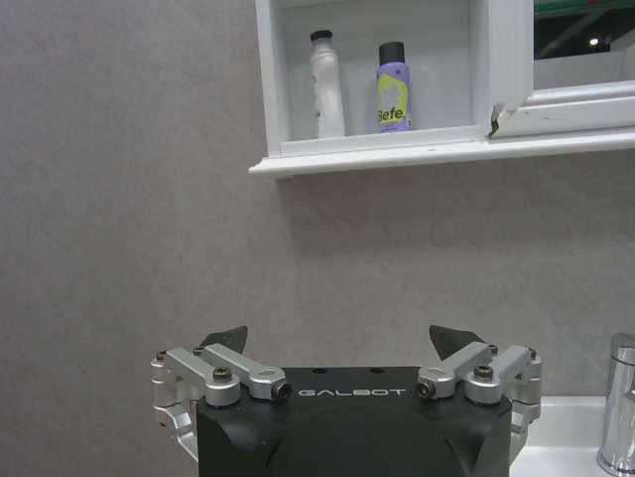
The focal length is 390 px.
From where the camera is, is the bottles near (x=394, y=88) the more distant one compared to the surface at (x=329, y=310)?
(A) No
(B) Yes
A
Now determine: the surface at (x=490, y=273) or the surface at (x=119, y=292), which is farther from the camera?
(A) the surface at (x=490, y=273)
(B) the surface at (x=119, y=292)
B
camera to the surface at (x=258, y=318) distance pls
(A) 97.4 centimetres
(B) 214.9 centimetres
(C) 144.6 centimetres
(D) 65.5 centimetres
D
